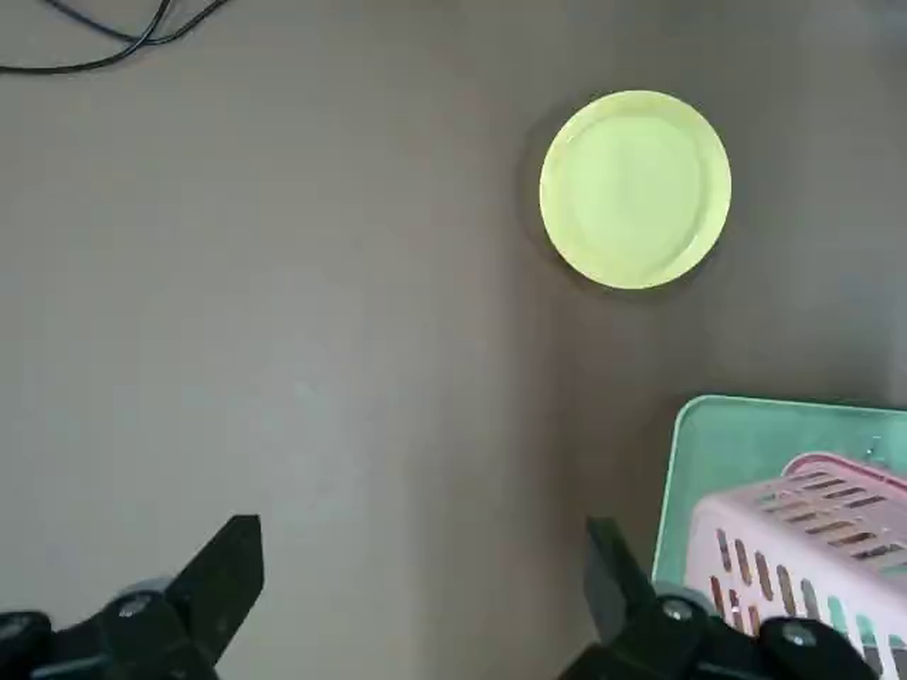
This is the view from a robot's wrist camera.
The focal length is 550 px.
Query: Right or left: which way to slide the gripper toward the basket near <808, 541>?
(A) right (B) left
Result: A
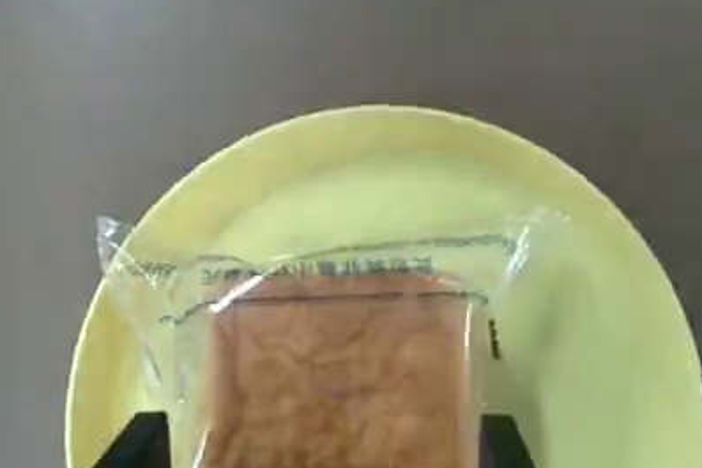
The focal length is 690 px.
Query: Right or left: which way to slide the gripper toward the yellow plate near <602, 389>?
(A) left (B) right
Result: B
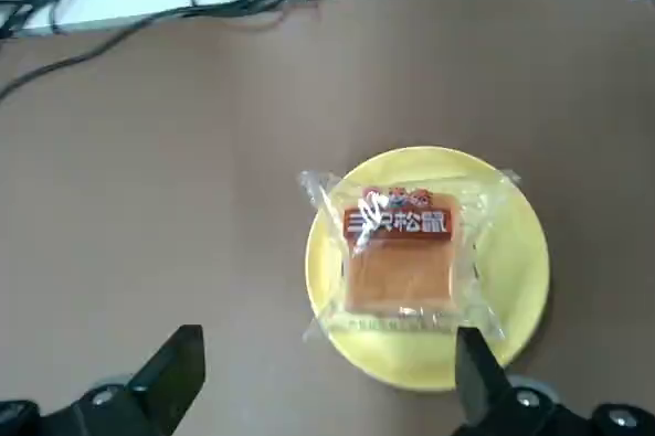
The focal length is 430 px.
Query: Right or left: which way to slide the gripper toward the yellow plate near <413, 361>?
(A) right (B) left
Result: A
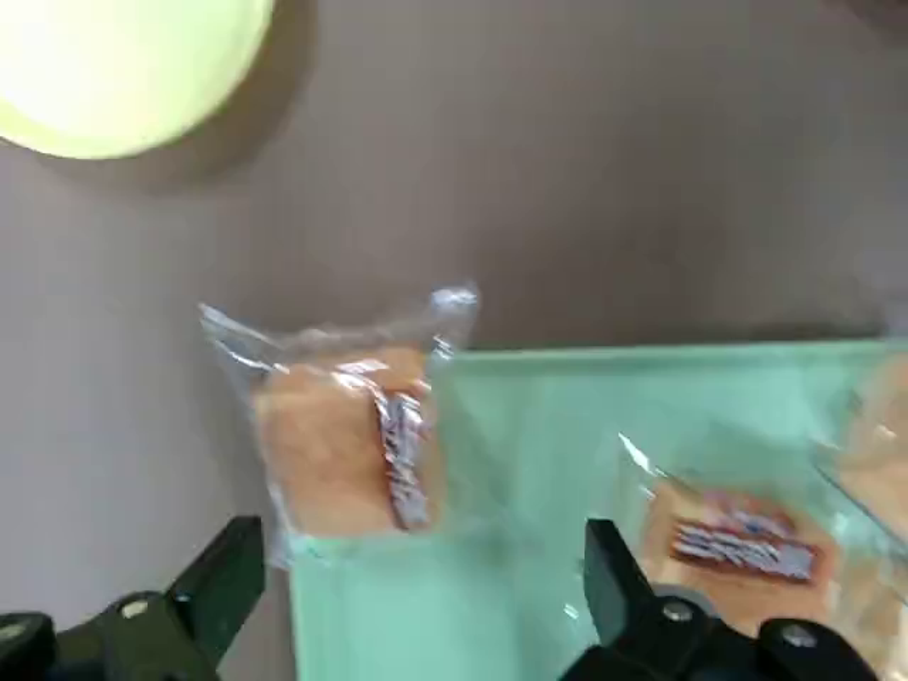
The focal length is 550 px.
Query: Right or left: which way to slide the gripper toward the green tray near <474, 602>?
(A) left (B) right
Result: B
